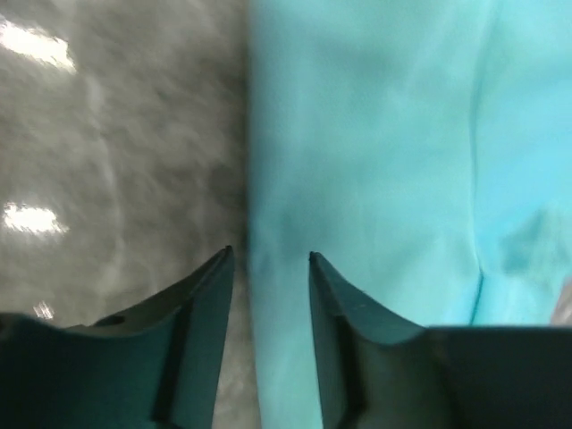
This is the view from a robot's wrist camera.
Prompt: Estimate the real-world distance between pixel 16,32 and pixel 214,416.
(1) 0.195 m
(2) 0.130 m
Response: 1

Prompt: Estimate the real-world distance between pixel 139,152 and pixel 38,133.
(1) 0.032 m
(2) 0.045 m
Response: 1

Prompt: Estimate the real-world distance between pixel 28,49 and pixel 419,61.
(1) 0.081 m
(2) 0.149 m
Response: 2

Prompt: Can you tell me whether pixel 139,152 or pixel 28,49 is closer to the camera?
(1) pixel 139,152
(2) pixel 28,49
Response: 2

